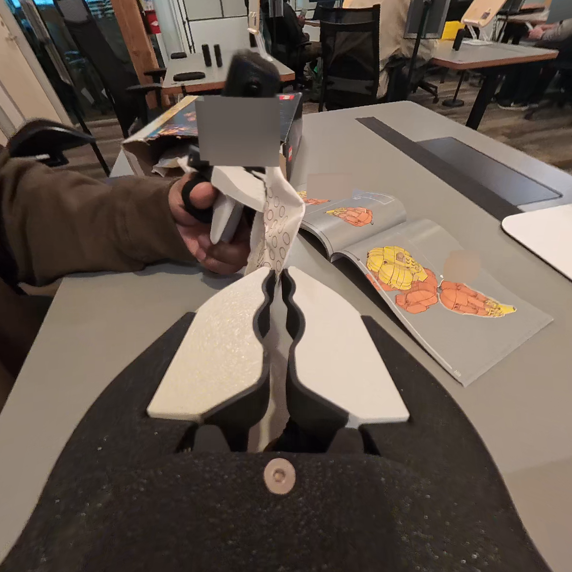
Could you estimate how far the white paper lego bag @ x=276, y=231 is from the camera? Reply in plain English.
About 14.1 centimetres from the camera.
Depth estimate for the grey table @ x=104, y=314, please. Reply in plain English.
About 28.5 centimetres.
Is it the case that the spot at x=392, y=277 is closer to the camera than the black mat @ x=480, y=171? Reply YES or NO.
YES.
